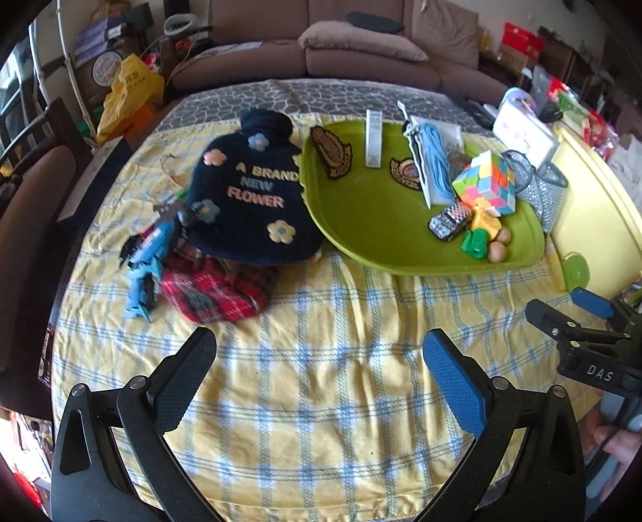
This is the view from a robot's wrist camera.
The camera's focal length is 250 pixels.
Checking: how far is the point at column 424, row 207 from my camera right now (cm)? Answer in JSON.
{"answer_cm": 26.7}

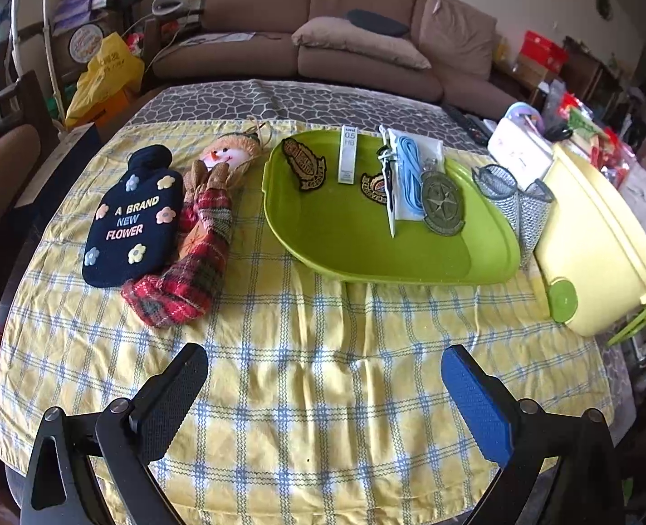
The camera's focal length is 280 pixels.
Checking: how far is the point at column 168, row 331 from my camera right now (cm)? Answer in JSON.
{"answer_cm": 19.7}

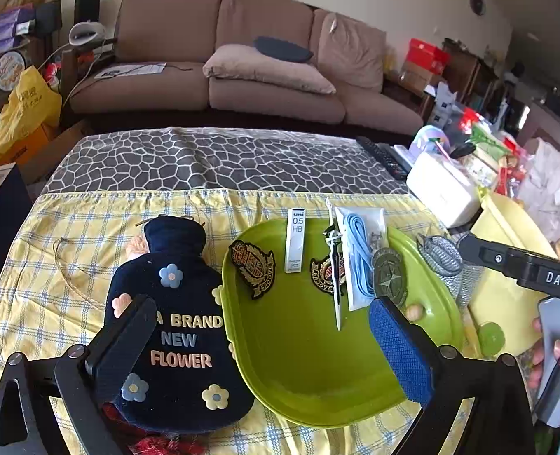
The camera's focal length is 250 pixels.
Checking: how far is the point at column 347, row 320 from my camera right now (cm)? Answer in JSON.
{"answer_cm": 27.2}

